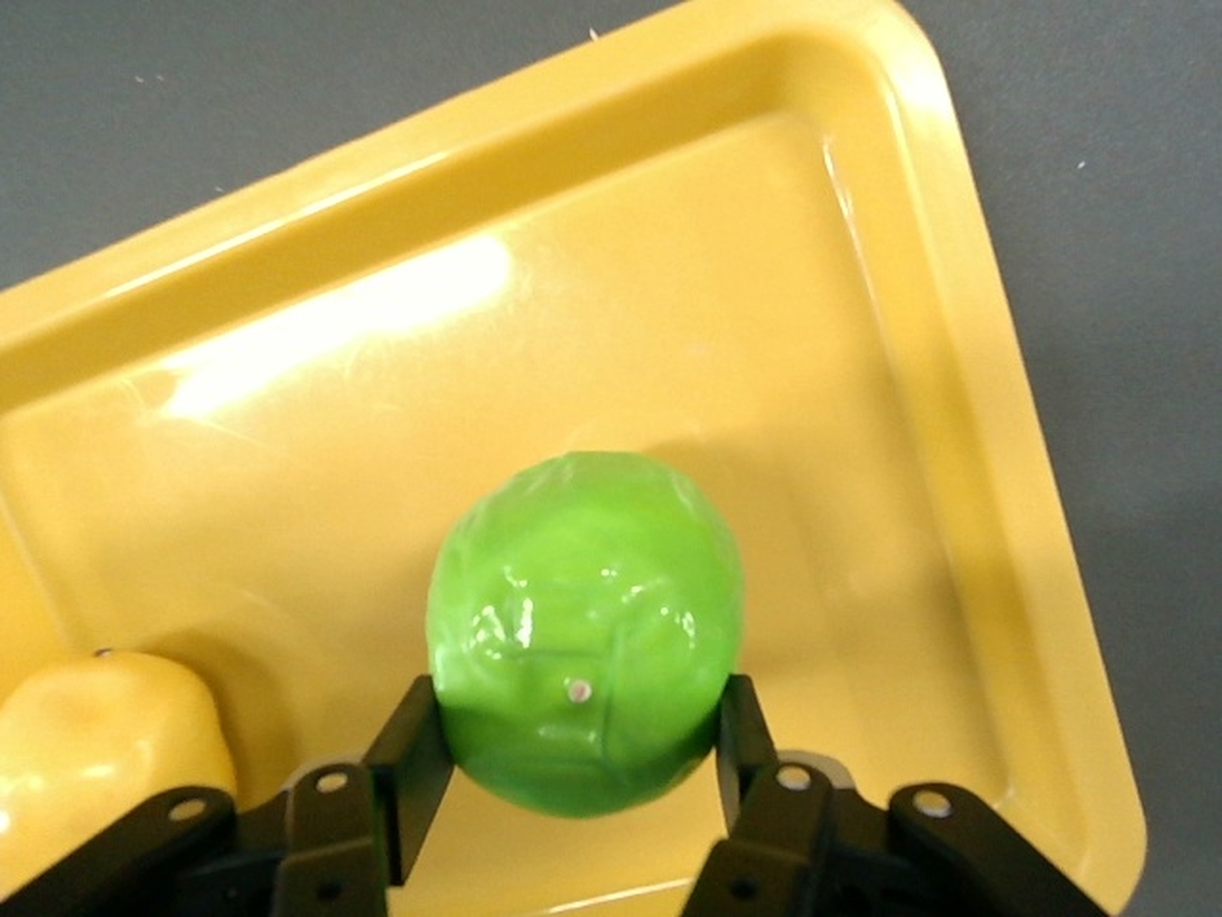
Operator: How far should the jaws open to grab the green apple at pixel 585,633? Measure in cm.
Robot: 6.0
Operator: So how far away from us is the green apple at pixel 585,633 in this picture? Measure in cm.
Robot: 12.7
